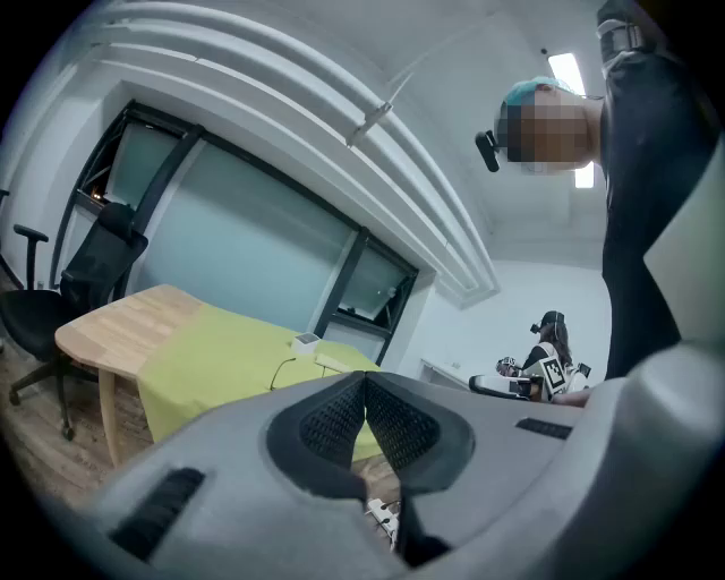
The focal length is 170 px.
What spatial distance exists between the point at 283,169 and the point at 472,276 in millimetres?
2328

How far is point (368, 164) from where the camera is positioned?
3.428ft

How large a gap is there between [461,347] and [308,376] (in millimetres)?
2281

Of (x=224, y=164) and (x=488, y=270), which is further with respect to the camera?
(x=488, y=270)

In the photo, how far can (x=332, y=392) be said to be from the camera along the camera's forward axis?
0.08m

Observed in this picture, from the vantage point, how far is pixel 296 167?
3.317 feet

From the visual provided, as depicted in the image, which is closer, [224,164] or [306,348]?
[306,348]

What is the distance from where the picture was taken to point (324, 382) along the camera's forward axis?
0.09 m

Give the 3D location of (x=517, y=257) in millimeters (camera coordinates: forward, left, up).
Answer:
(1962, -2236, 448)

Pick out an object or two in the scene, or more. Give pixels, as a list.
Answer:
- glasses [275,373]

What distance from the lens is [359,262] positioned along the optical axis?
173.0 centimetres

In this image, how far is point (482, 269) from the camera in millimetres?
1775

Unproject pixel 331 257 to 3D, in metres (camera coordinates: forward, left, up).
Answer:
(1.533, 0.288, 0.283)

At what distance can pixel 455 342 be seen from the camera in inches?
88.38

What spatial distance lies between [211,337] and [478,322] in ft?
9.01

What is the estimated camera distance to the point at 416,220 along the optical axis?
1442 mm

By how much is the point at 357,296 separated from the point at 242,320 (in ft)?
3.75

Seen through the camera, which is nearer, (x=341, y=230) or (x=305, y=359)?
(x=305, y=359)
